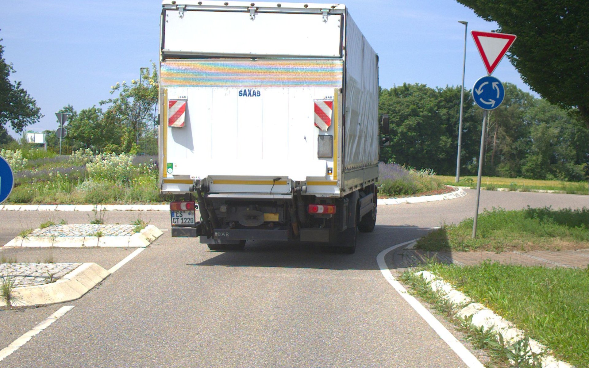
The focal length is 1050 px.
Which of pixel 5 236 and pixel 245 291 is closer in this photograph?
pixel 245 291

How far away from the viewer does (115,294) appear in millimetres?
11683

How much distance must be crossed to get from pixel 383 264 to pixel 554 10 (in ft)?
23.7

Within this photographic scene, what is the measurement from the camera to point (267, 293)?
11787 millimetres

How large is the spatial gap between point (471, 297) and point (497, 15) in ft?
33.7

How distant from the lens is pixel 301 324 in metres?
9.62

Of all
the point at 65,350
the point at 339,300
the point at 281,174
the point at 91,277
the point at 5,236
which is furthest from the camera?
the point at 5,236

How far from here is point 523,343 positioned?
8.15 m

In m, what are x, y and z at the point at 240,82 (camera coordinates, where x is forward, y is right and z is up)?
(14.00, -0.69, 1.29)

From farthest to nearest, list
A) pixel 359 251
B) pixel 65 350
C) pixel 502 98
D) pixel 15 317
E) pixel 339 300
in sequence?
pixel 502 98, pixel 359 251, pixel 339 300, pixel 15 317, pixel 65 350

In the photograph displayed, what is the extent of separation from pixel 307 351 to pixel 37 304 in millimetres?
3515

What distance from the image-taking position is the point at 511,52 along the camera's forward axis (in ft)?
60.3

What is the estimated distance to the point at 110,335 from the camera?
8.95 meters

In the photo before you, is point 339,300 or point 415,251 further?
point 415,251

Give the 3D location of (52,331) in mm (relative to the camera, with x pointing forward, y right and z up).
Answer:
(9243, -2112, -1317)

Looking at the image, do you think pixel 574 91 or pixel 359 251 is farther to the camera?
pixel 574 91

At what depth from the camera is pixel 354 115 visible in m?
13.9

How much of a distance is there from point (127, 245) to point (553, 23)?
8.36 metres

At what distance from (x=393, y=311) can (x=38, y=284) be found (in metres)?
3.73

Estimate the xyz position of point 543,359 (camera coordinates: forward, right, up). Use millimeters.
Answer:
(7397, 1765, -1255)

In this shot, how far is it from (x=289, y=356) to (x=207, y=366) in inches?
29.7

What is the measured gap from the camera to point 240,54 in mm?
14068

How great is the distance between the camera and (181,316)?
10117 millimetres
